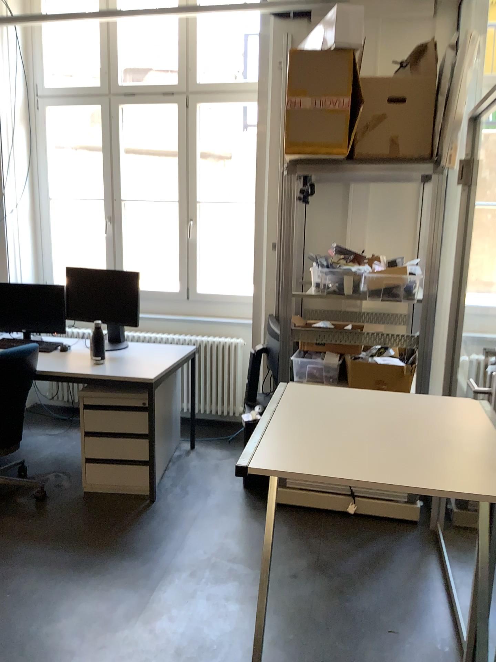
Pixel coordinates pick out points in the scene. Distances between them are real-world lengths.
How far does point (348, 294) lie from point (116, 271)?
64.3 inches

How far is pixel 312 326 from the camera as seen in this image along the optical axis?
3.22m

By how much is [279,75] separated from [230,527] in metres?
2.71

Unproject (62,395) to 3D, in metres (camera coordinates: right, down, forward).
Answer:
(-1.61, 0.63, 4.79)

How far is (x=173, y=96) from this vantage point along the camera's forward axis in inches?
163

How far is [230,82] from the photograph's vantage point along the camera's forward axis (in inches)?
158

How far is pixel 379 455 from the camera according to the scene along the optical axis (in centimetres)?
119

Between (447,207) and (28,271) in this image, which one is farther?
(28,271)

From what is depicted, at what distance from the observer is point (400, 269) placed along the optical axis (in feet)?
9.38

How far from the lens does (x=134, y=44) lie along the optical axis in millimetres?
4160

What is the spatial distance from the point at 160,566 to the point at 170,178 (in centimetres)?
289

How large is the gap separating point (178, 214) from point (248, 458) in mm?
3377

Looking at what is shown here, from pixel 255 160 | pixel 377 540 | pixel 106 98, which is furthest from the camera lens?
pixel 106 98

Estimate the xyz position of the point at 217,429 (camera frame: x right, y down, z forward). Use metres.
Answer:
(-0.23, 0.80, 4.19)

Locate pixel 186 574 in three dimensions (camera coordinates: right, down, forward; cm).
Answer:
(-28, 113, 249)

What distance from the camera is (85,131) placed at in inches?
174

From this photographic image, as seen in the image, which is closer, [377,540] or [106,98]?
[377,540]

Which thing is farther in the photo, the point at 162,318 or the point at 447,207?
the point at 162,318

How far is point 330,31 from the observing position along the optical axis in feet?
7.91

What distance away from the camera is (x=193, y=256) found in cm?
447

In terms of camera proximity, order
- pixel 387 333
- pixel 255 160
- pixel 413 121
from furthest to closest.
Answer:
pixel 255 160, pixel 387 333, pixel 413 121

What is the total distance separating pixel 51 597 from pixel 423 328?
7.12 feet

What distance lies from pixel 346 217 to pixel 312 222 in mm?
224
